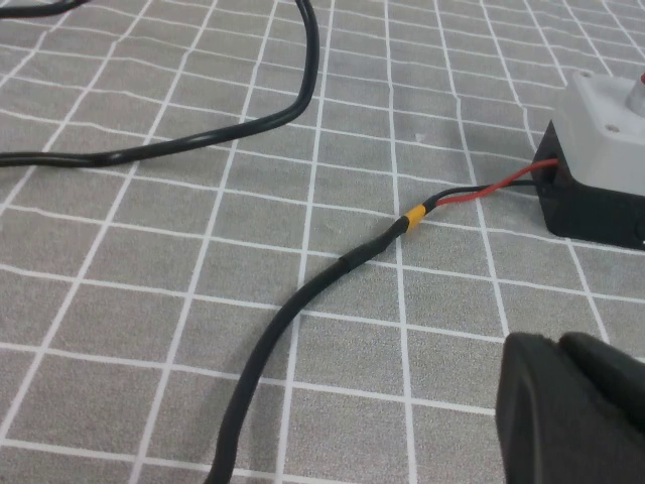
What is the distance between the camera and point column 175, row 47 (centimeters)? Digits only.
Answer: 44.9
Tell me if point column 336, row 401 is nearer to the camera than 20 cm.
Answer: No.
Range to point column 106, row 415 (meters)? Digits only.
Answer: 0.226
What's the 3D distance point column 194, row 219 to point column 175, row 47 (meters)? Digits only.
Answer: 0.194
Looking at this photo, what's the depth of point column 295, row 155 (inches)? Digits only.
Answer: 14.5
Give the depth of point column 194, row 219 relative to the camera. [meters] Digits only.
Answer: 0.312
